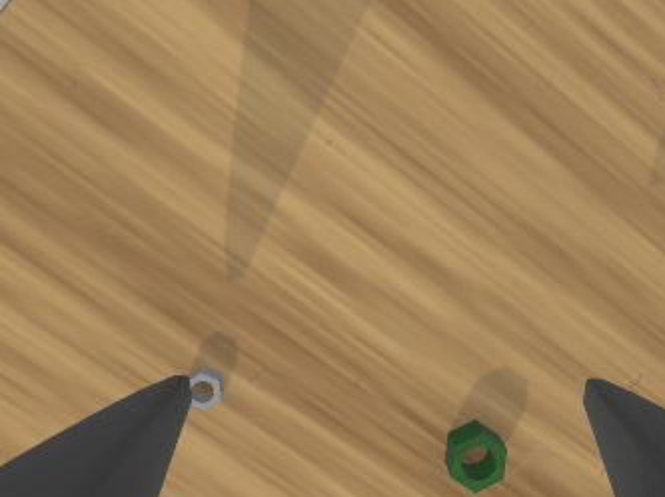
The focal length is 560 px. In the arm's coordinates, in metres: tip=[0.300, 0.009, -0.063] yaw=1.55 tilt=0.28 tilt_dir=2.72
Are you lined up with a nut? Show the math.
Nut: at (482, 468)
Going straight down, the gripper lands at: (379, 358)
Error right in the picture ~ 0.032 m
Error up in the picture ~ -0.034 m
Picture right, in the arm's axes = (cos(yaw), sin(yaw)) = (cos(1.55), sin(1.55)) = (0.021, 1.000)
Picture up, in the arm's axes = (-sin(yaw), cos(yaw)) = (-1.000, 0.021)
Move = error right * picture right + error up * picture up = 0.032 * (0.021, 1.000) + (-0.034) * (-1.000, 0.021) = (0.035, 0.031) m
Goal = tip + move = (0.300, 0.009) + (0.035, 0.031) = (0.335, 0.040) m
Distance to move = sqrt(0.035**2 + 0.031**2) = 0.047 m
Lined up (within 0.02 m)? 0.047 >= 0.02, so no
